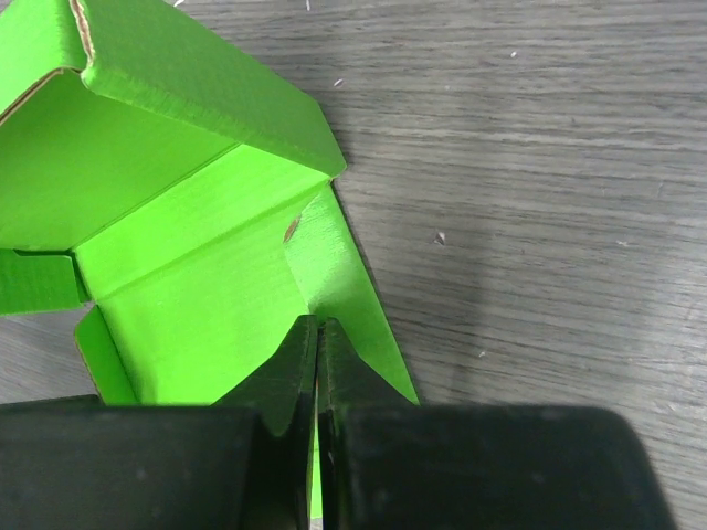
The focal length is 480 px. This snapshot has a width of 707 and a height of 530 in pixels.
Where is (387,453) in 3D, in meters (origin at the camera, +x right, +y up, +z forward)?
(0.002, -0.013, 0.032)

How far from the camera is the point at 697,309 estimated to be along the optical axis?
11.8cm

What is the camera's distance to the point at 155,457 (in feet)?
0.10

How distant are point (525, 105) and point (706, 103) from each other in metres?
0.04

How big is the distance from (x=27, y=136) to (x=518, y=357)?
0.433 ft

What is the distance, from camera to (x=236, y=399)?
3.24 inches

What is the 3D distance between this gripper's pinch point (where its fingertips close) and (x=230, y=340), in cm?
3.4

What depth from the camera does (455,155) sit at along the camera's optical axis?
13.2cm

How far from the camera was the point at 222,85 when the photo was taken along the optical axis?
0.10 meters

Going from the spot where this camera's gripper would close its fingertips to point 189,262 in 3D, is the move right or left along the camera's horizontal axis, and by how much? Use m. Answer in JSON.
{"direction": "left", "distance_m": 0.045}

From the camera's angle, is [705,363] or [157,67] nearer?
[157,67]

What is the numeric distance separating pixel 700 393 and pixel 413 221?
0.08 metres

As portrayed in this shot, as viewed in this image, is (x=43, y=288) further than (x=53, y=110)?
Yes

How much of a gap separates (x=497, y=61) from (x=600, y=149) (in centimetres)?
3.4

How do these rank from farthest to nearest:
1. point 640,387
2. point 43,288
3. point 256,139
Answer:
point 43,288, point 640,387, point 256,139

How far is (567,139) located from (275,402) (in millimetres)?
95

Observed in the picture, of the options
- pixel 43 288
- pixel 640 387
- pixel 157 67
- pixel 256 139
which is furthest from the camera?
pixel 43 288

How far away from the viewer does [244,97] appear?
10.1 centimetres

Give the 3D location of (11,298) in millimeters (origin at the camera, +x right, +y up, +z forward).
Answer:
(-114, -11, 152)

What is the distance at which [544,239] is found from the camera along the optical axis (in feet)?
0.42

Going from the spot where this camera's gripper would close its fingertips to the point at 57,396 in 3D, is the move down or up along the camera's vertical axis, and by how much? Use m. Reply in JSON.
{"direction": "down", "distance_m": 0.040}

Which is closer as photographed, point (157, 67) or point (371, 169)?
point (157, 67)

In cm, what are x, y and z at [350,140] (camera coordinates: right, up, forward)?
(-0.1, 3.7, 14.1)

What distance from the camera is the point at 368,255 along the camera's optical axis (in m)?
0.14

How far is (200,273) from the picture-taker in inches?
6.36

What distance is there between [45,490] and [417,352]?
122mm

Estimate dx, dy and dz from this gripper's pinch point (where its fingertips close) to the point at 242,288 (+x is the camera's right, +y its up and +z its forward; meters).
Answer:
(-0.025, 0.012, 0.008)
